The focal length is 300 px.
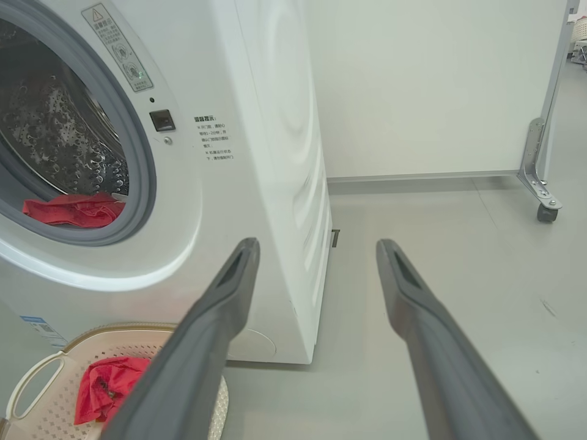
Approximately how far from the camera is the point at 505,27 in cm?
67.3

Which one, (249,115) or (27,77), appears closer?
(249,115)

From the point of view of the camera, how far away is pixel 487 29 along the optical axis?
68.3cm

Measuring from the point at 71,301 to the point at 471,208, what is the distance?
97.4 centimetres

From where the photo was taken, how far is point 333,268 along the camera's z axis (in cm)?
74.9

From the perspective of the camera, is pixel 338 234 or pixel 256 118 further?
pixel 338 234

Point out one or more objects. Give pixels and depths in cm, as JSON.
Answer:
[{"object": "steel drum", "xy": [49, 114], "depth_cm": 59.4}]

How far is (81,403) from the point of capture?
462mm

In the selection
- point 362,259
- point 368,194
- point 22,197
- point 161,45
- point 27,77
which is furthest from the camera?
point 368,194

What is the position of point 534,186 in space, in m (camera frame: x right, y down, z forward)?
(0.662, -0.096, 0.793)

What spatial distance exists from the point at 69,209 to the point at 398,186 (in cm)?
90.6

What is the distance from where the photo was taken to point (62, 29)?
0.950 feet

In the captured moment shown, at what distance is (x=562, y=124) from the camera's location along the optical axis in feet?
4.031

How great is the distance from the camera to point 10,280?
49.7 centimetres

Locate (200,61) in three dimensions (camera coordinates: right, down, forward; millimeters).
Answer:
(-81, -136, 267)

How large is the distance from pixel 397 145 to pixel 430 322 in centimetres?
86.9

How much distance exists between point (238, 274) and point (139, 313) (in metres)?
0.484

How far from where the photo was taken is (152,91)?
302 millimetres
